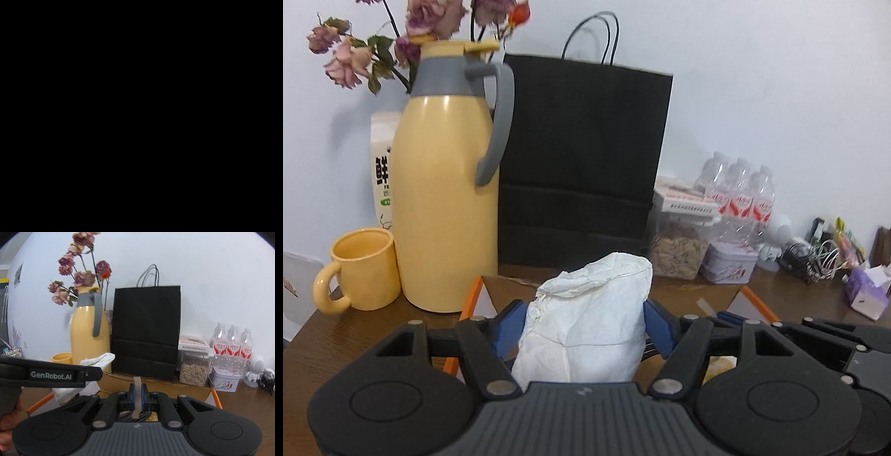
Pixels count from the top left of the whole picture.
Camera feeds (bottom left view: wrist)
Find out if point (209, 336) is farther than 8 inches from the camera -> yes
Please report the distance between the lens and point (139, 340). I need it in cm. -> Point (139, 340) sits about 46 centimeters away.
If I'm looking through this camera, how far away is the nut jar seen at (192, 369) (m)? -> I'd estimate 0.39 meters.
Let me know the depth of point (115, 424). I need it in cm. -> That's 5 centimeters.
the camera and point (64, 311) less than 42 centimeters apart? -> no
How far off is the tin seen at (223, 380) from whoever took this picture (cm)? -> 35 centimeters or so.
